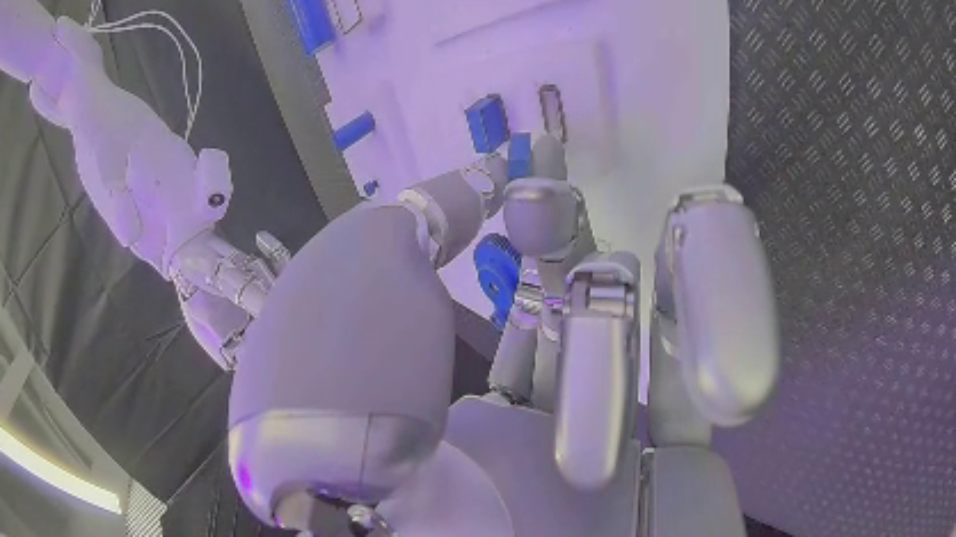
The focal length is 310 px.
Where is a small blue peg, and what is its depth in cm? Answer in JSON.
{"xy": [495, 277], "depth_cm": 23.5}
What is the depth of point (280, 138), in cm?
98.2
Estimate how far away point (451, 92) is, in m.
0.189
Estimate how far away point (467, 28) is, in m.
0.150
